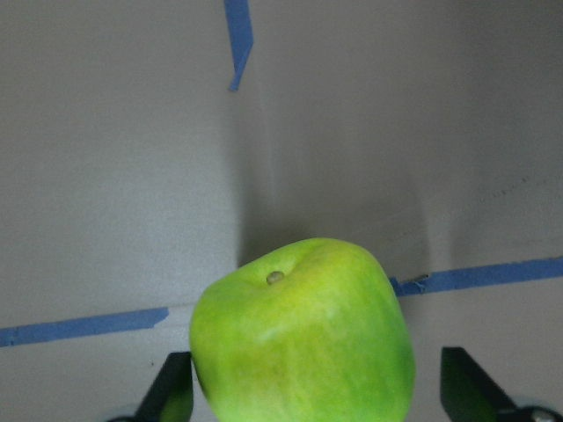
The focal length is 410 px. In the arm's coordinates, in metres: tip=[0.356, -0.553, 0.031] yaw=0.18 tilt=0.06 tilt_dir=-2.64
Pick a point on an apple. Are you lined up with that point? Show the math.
Apple: at (300, 338)
Where the gripper would land: (313, 358)
Error right in the picture ≈ -0.004 m
Error up in the picture ≈ 0.023 m
Picture right, in the arm's axes = (cos(yaw), sin(yaw)) = (cos(0.18), sin(0.18)) = (0.984, 0.179)
Picture up, in the arm's axes = (-sin(yaw), cos(yaw)) = (-0.179, 0.984)
Move = error right × picture right + error up × picture up = -0.004 × (0.984, 0.179) + 0.023 × (-0.179, 0.984) = (-0.008, 0.022) m
New position = tip + move = (0.356, -0.553) + (-0.008, 0.022) = (0.348, -0.531) m
Length of the move = √((-0.008)² + 0.022²) = 0.023 m
Lined up (within 0.02 m)? 0.023 ≥ 0.02, so no
